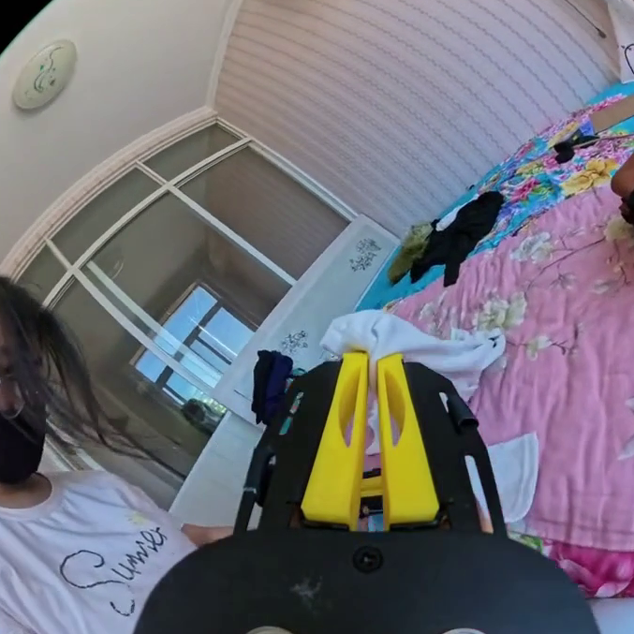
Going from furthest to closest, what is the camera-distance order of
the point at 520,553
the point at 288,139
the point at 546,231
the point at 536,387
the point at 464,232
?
1. the point at 288,139
2. the point at 464,232
3. the point at 546,231
4. the point at 536,387
5. the point at 520,553

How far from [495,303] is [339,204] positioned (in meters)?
2.30

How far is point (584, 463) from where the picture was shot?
0.602ft

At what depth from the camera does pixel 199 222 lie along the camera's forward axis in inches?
82.05

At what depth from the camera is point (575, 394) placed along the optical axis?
0.852 feet

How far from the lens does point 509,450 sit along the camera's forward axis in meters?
0.31

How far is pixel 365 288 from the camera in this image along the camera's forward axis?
219.1 centimetres

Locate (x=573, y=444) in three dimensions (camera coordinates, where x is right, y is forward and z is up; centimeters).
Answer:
(34.5, 21.6, -16.6)

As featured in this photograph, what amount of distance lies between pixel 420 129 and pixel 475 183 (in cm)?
59.7

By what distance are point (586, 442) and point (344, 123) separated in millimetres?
2527

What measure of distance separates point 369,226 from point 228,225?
1298mm

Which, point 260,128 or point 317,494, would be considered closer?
point 317,494

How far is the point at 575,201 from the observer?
504 millimetres

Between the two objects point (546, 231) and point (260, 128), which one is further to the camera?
point (260, 128)

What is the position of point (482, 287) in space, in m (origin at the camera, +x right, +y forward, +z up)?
(0.505, 0.713, 0.107)

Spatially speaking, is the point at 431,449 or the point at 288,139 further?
the point at 288,139

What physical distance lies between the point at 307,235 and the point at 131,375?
1839 mm

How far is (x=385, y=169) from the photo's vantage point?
2.08m

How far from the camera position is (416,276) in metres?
1.38

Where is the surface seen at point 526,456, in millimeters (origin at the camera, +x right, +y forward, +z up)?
(312, 276, -207)

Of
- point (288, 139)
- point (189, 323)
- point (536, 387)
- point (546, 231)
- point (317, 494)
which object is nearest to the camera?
point (317, 494)

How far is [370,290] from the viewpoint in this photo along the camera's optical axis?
6.987 ft

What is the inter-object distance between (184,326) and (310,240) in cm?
130.3
